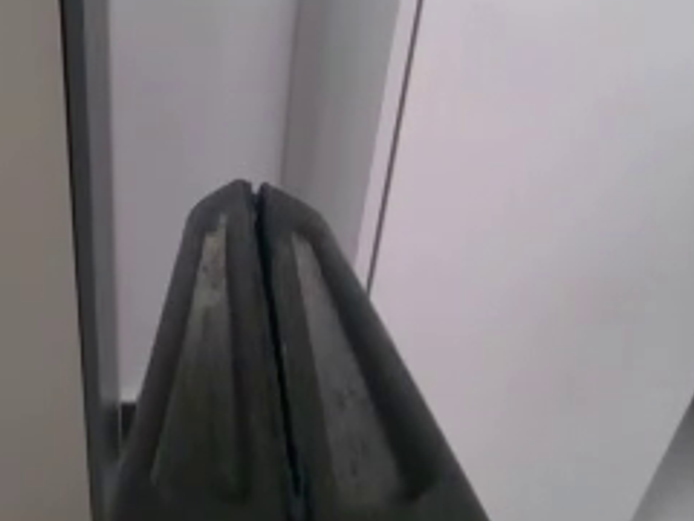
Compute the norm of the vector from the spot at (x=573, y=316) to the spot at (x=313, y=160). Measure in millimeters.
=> Close to 196 millimeters.
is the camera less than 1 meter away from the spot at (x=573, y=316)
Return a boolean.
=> True
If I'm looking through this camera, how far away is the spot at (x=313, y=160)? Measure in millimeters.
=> Its depth is about 664 millimeters.
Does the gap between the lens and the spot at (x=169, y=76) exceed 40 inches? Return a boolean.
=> False
